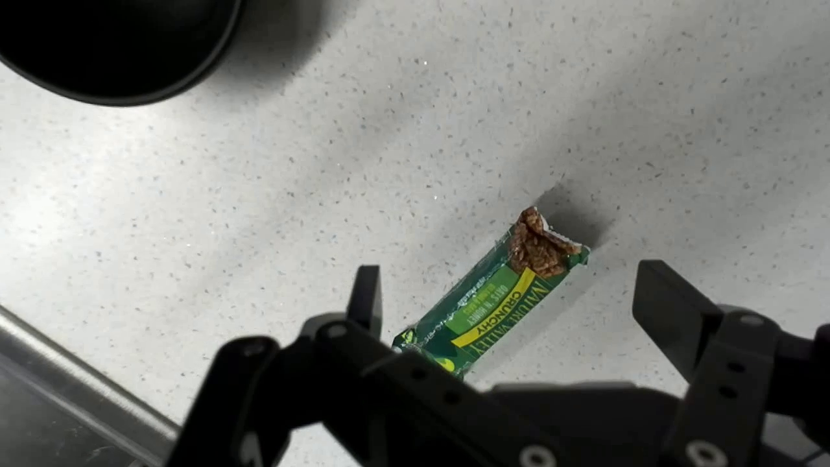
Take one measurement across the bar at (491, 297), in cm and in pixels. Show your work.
Physical size ≈ 4.0 cm
Endpoints: (467, 273), (517, 323)
Apparent size = √((517 - 467)² + (323 - 273)²) = 71 px
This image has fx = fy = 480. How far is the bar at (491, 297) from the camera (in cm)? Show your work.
Distance = focal length × physical size / apparent size = 480 × 4.0 / 71 = 27.0 cm
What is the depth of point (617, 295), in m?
0.30
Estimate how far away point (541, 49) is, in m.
0.25
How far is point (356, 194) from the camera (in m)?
0.27
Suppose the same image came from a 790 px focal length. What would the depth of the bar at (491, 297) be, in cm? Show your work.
Distance = focal length × physical size / apparent size = 790 × 4.0 / 71 = 44.5 cm
